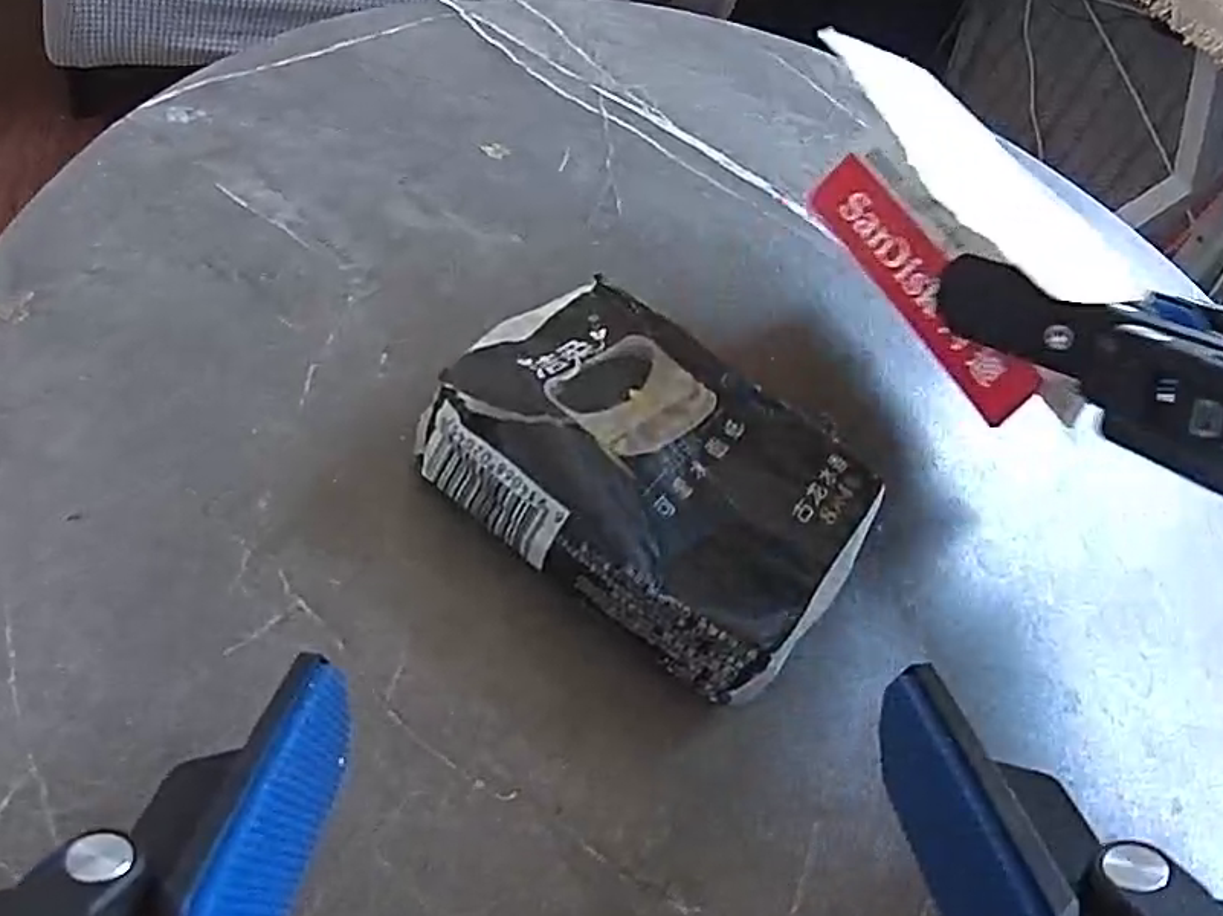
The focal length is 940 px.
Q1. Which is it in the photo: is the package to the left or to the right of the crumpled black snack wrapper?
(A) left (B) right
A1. B

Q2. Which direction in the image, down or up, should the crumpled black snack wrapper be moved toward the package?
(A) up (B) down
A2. A

